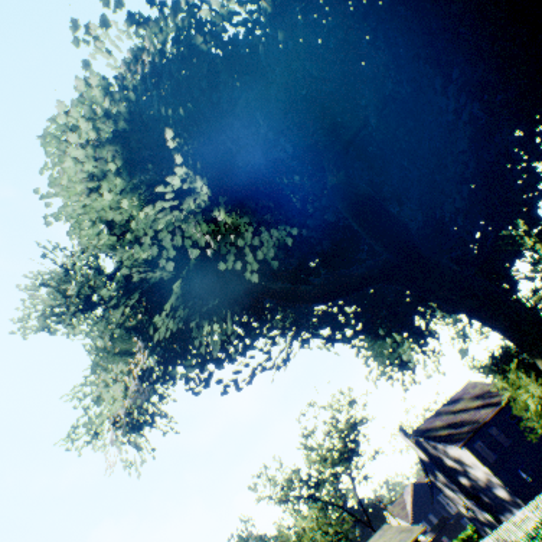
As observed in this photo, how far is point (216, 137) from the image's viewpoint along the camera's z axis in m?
19.2

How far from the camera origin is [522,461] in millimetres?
48417

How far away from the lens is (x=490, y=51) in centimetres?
1794

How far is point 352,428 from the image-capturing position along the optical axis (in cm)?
5932

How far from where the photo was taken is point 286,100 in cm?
1937

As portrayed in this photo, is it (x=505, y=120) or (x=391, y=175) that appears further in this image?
(x=505, y=120)

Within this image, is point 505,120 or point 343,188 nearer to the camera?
point 343,188

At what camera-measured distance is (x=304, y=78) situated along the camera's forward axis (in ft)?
57.7

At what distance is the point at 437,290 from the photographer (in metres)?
25.6

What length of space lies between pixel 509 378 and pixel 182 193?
2017 centimetres

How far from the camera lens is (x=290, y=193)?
17.4m

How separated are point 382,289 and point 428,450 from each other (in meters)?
30.1

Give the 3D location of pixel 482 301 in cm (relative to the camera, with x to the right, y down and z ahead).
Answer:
(1043, 138, 2465)

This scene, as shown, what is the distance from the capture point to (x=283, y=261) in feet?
97.8

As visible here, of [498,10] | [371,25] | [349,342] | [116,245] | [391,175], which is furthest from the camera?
[349,342]

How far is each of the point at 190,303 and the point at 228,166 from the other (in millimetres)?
6222

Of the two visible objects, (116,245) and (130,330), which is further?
(130,330)

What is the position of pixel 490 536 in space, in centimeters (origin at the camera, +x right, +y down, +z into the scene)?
(1702, 2068, 4069)

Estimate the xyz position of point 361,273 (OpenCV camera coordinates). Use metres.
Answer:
(4.76, -0.03, 25.89)

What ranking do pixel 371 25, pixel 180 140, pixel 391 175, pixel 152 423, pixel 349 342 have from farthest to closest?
pixel 349 342 > pixel 152 423 > pixel 391 175 > pixel 371 25 > pixel 180 140

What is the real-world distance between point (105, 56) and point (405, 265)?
19.1 metres

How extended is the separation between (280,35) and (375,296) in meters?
19.5

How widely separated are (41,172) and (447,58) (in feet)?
61.7
